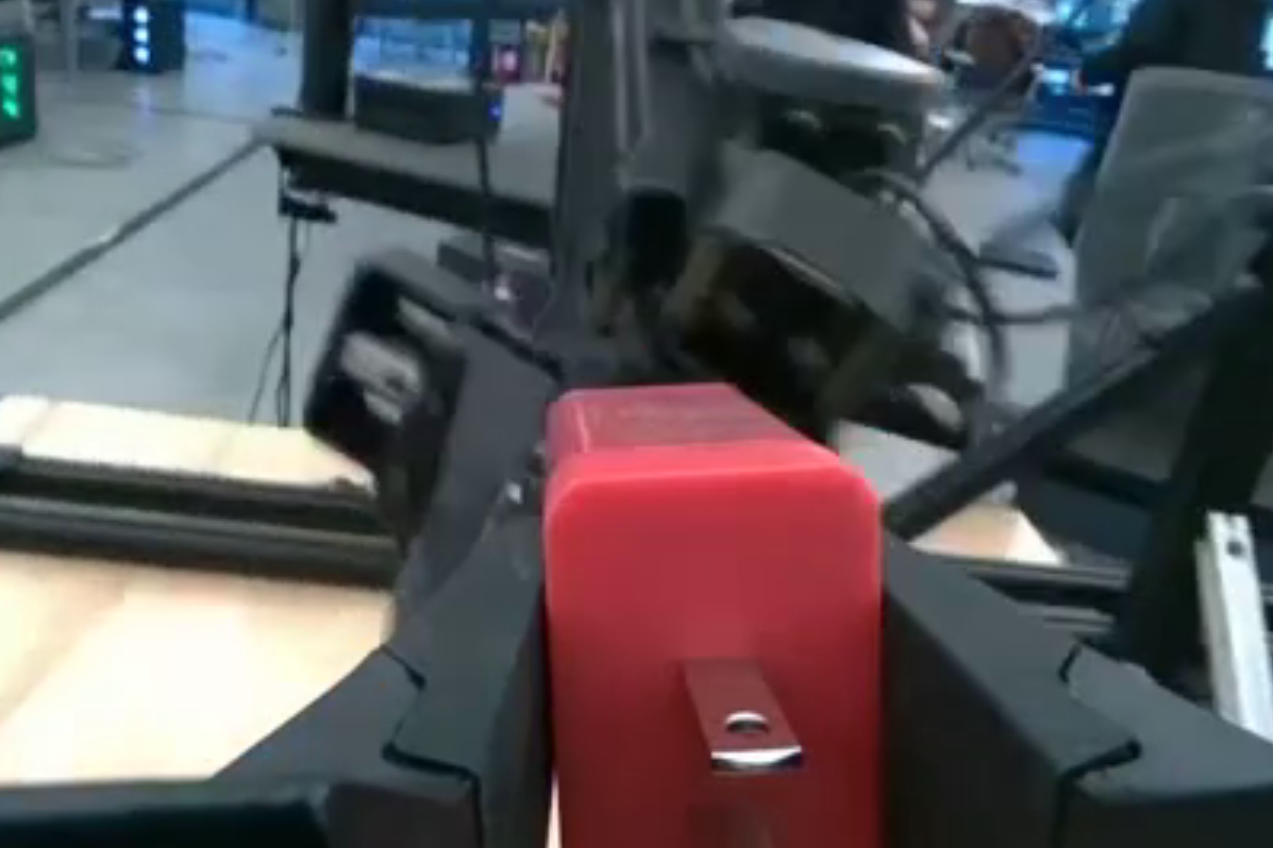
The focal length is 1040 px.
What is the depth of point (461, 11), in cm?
97.6
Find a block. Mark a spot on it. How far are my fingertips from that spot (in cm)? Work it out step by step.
Where the fingertips would meet: at (688, 555), depth ≈ 11.0 cm
Block: at (716, 651), depth ≈ 8.5 cm
Forward = object depth − fingertip depth = 8.5 − 11.0 = -2.5 cm
Right of the fingertips ≈ 0.0 cm
Down from the fingertips ≈ 0.4 cm
Distance = √(forward² + right² + down²) = √((-2.5)² + 0.0² + 0.4²) = 2.5 cm
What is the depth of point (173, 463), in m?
0.653
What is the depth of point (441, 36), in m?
1.019
